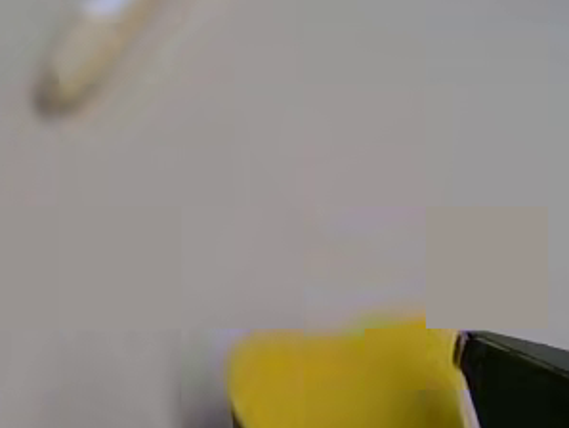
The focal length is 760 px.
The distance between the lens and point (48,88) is 193 mm.
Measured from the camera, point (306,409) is 107 mm away.
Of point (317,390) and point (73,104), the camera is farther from point (73,104).
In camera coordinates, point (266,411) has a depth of 108 mm.
